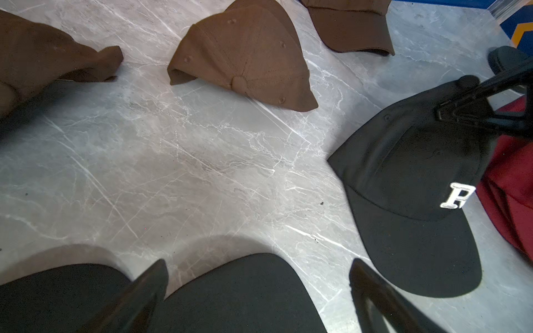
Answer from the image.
> gripper pushed 8 inches where it points... still short of the black cap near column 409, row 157? (Y/N)
N
> Quick one: lateral offset from the jaws to the black cap?
Right by 7 inches
